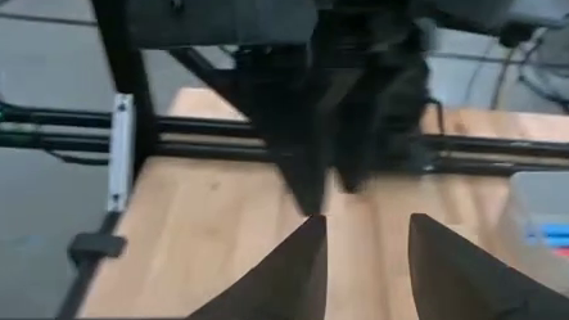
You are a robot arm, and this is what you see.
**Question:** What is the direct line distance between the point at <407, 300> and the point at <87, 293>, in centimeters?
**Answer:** Roughly 35.8 centimeters.

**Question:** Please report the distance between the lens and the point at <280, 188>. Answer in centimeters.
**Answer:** Approximately 60.2 centimeters.

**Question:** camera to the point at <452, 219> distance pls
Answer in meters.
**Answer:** Its depth is about 0.563 meters.

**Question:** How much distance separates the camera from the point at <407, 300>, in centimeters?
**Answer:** About 47.2 centimeters.

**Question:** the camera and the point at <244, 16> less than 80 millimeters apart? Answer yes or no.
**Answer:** No.

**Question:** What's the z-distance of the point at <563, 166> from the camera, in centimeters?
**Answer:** I'd say 63.6 centimeters.

